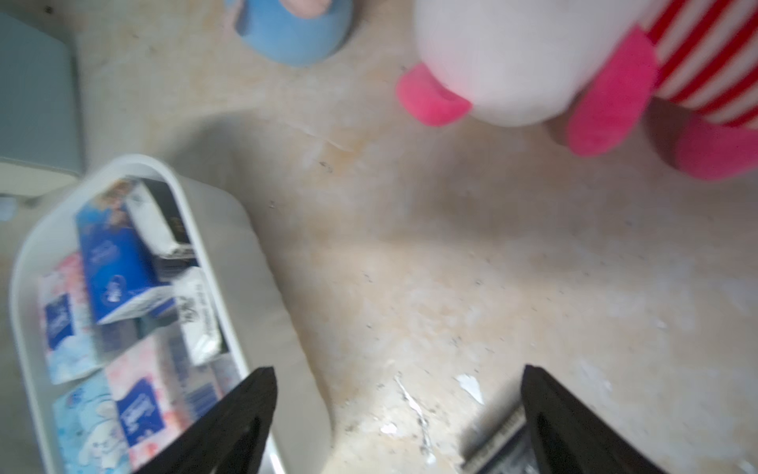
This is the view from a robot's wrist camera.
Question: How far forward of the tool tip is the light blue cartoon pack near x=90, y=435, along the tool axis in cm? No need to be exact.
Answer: 3 cm

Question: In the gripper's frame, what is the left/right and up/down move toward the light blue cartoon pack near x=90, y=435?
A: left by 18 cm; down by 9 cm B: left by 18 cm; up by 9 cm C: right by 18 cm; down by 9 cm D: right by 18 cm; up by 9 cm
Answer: A

